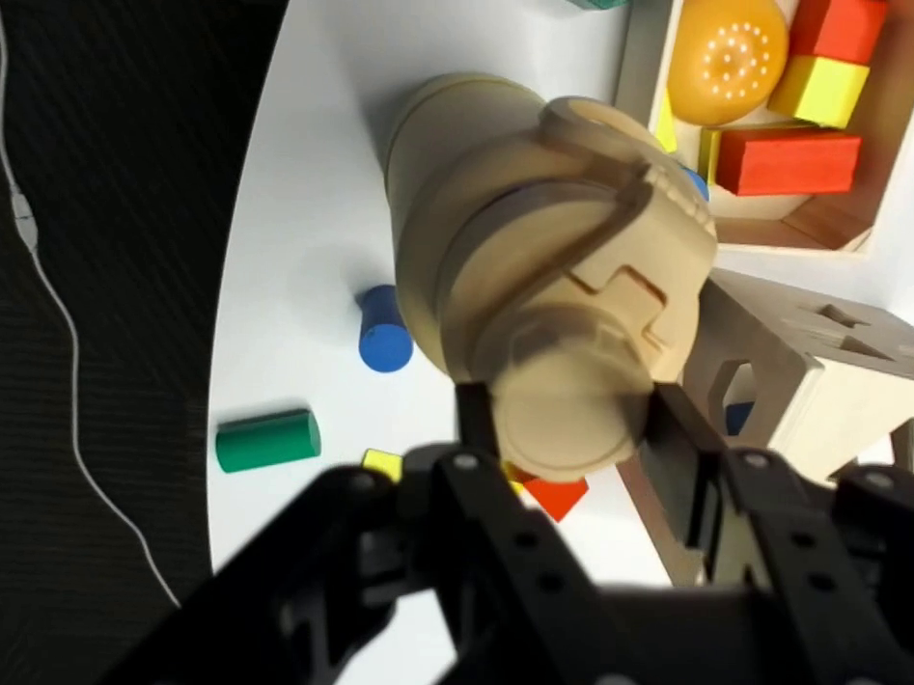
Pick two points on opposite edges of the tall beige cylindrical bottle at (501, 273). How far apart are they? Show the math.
Physical size ≈ 9.2 cm
Edges: (395, 249), (698, 320)
Apparent size = √((698 − 395)² + (320 − 249)²) = 311 px
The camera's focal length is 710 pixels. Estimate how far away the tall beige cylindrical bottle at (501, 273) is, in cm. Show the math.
Depth = focal length × physical size ÷ apparent size = 710 × 9.2 ÷ 311 = 21.0 cm
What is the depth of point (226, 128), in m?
1.12
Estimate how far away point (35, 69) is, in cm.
106.2
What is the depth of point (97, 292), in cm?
122.9
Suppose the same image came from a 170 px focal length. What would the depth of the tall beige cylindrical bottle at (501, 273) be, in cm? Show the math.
Depth = focal length × physical size ÷ apparent size = 170 × 9.2 ÷ 311 = 5.0 cm
